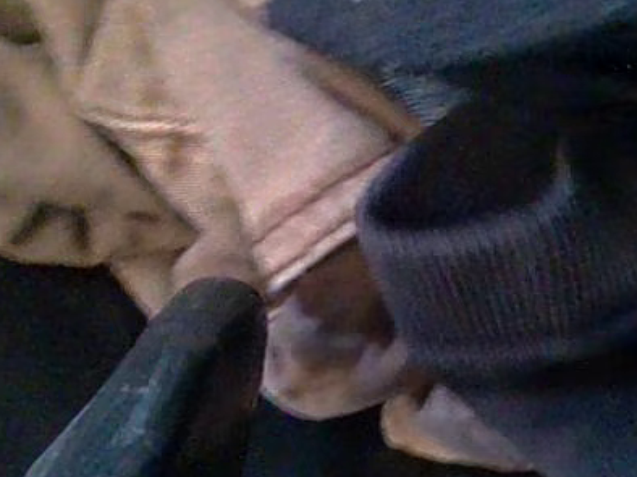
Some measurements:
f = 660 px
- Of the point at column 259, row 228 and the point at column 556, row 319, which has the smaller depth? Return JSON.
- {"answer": "point at column 556, row 319"}
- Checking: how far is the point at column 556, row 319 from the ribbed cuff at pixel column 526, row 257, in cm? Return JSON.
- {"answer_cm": 1.0}
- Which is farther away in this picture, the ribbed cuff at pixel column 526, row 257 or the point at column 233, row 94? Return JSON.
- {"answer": "point at column 233, row 94"}
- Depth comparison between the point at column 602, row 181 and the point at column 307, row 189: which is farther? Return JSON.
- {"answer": "point at column 307, row 189"}
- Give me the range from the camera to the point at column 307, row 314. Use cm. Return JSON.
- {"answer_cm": 11.6}
